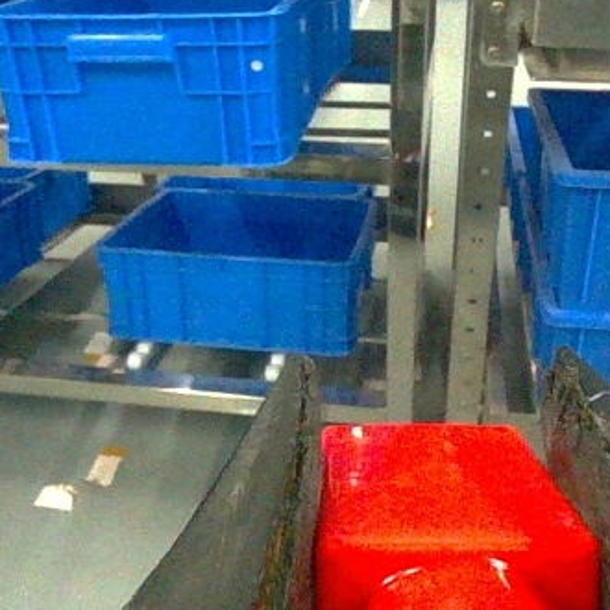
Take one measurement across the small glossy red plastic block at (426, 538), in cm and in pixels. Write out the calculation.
True size ≈ 2.9 cm
Opposite edges: (317, 538), (596, 538)
Size in the image = 596 - 317 = 279 px
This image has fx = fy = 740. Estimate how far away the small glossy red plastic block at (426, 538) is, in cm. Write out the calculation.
Distance from the camera = focal length × true size / size in the image = 740 × 2.9 / 279 = 7.7 cm
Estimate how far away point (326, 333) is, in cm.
118.4
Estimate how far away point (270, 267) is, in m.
1.15
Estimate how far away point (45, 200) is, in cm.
158.7
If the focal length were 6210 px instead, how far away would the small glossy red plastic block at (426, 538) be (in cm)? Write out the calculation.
Distance from the camera = focal length × true size / size in the image = 6210 × 2.9 / 279 = 64.5 cm
